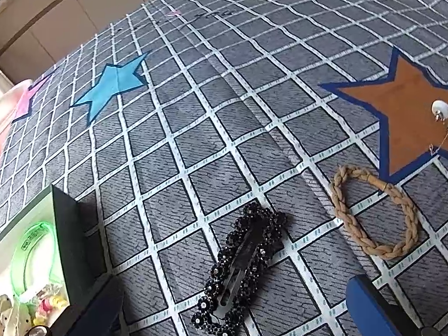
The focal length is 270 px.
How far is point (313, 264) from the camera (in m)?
0.142
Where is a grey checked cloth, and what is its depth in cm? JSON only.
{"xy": [232, 121], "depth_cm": 20.7}
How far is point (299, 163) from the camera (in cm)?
17.4
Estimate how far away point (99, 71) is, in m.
0.340
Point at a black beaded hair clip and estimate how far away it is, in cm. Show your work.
Pixel: (253, 239)
Edges: (217, 261), (258, 279)
Span in the image = √((258 - 217)² + (279 - 261)²) = 45 px
True span ≈ 2.6 cm
Depth = focal length · true span / span in the image = 270 · 2.6 / 45 = 15.6 cm
